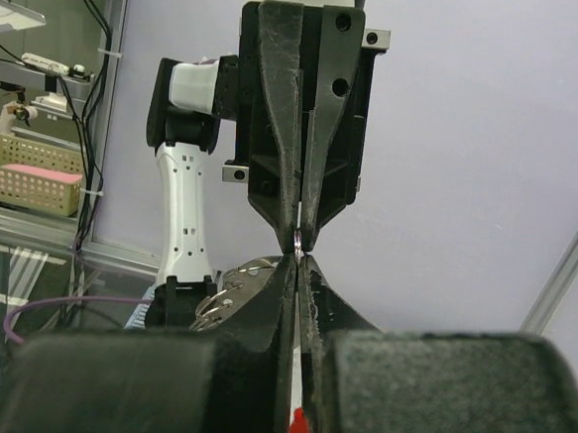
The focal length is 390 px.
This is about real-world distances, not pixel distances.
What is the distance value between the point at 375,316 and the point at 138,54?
2.373 feet

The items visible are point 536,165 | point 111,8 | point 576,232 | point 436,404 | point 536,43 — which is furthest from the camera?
point 576,232

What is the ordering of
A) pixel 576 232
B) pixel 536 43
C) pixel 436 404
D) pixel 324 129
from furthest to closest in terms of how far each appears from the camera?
pixel 576 232, pixel 536 43, pixel 324 129, pixel 436 404

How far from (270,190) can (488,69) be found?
2.250 feet

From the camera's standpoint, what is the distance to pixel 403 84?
2.354 feet

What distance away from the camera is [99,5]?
25.62 inches

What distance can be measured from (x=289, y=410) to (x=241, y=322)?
0.023 m

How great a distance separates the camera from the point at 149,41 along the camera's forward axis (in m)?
0.681

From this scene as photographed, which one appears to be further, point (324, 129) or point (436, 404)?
point (324, 129)

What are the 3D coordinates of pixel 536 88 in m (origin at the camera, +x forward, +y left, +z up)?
(0.720, -0.475, 0.245)

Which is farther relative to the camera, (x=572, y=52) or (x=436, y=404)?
(x=572, y=52)

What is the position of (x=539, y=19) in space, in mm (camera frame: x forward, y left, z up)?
(679, -454, 357)

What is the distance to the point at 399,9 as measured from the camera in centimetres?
67.4

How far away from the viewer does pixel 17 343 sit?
0.502m

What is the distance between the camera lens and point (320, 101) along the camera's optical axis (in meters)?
0.172

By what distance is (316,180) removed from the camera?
15.7cm

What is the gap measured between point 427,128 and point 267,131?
2.061ft

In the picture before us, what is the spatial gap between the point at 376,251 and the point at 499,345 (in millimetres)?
820

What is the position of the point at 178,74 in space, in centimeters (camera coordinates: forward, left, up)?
(48.7, 13.8, 17.8)

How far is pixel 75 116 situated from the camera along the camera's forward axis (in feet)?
2.281

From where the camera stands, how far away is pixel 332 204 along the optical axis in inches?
7.95

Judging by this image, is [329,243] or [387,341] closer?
[387,341]

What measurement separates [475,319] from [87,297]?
32.19 inches
